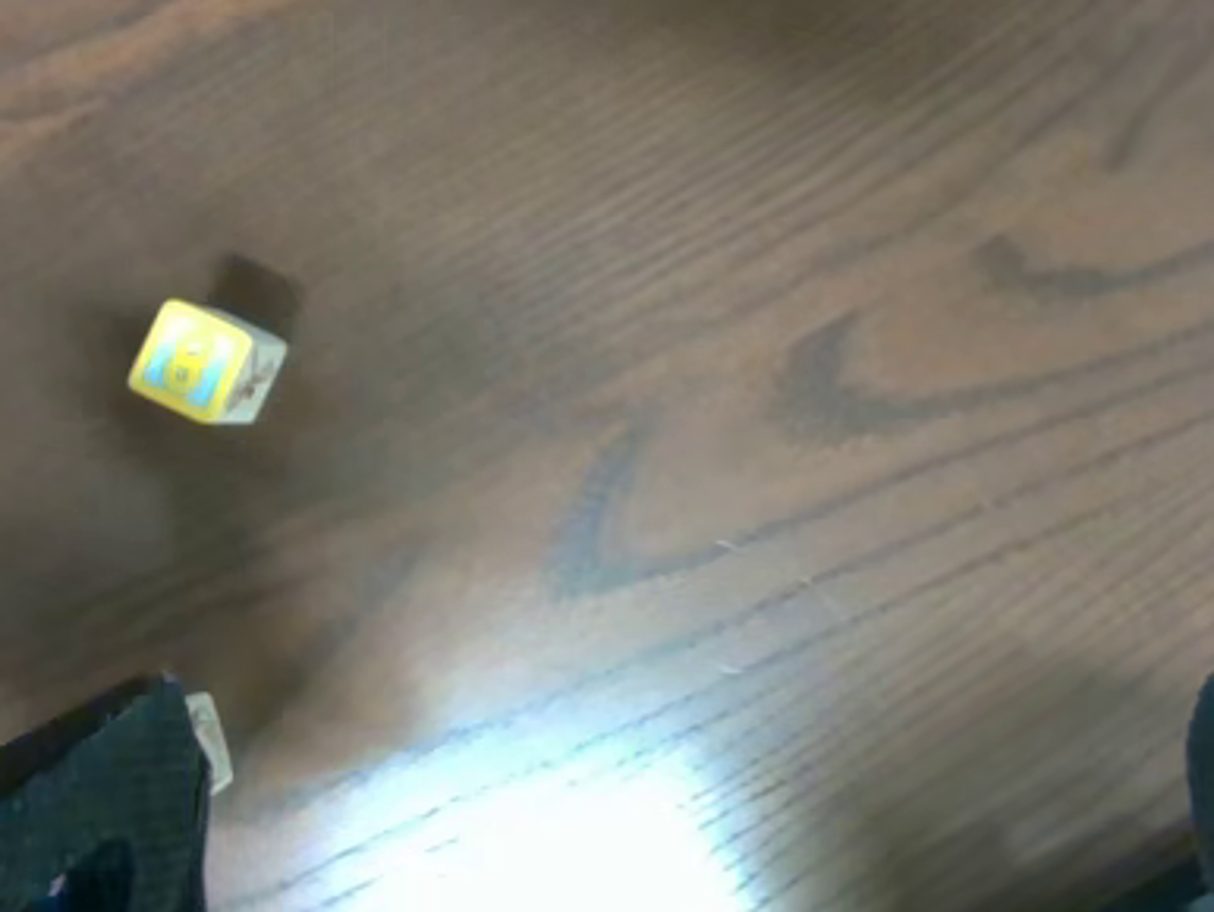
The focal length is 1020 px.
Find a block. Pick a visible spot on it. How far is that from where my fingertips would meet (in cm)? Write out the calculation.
Where the fingertips would meet: pixel (674, 751), depth ≈ 9.5 cm
Block: pixel (206, 366), depth ≈ 30.7 cm
Forward = object depth - fingertip depth = 30.7 - 9.5 = 21.2 cm
Right of the fingertips ≈ -14.1 cm
Down from the fingertips ≈ -3.8 cm
Distance = √(forward² + right² + down²) = √(21.2² + (-14.1)² + (-3.8)²) = 25.7 cm
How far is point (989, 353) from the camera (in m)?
0.336
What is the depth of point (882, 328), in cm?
33.6
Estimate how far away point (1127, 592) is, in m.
0.332
